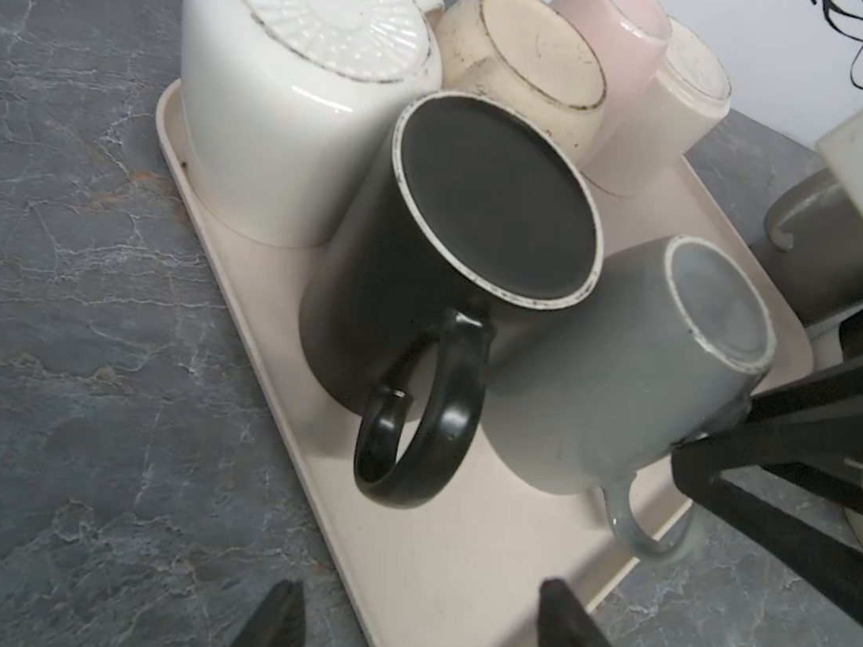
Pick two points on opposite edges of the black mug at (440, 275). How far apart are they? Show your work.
Physical size ≈ 12.1 cm
Endpoints: (343, 405), (546, 135)
Size in pixels = √((546 − 343)² + (405 − 135)²) = 338 px
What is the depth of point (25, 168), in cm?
20.3
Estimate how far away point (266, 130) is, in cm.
17.3
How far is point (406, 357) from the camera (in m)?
0.17
